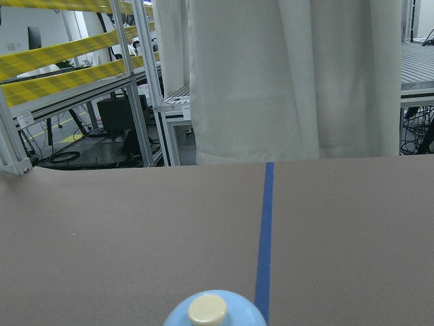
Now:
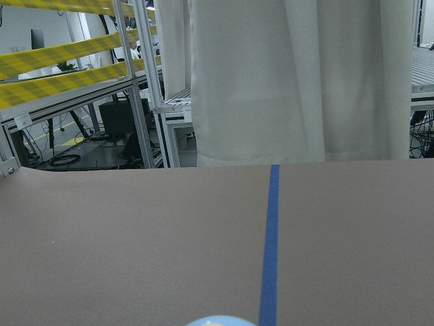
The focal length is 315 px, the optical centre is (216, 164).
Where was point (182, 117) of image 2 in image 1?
[182, 115]
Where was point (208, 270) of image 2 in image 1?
[212, 255]
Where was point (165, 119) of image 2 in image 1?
[164, 117]
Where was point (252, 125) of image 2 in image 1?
[249, 123]
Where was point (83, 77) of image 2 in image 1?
[82, 76]
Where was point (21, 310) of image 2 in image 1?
[53, 290]
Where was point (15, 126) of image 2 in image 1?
[18, 125]
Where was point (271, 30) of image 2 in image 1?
[267, 31]
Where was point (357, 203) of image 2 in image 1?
[341, 196]
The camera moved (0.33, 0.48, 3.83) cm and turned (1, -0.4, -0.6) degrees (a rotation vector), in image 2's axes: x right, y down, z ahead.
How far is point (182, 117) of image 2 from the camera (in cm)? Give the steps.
Match in image 1: (182, 115)
Lens distortion: small
Corrected for the turn = (182, 115) rotated by (-1, 0.4, 0.6) degrees = (185, 120)
Parallax in x = 185 - 182 = 3 px, too small to triangulate
Depth ~ 102.5 cm
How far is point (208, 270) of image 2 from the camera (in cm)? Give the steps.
Match in image 1: (212, 255)
Lens distortion: small
Corrected for the turn = (212, 255) rotated by (-1, 0.4, 0.6) degrees = (213, 261)
Parallax in y = 261 - 270 = -9 px, too small to triangulate
Depth ~ 23.5 cm
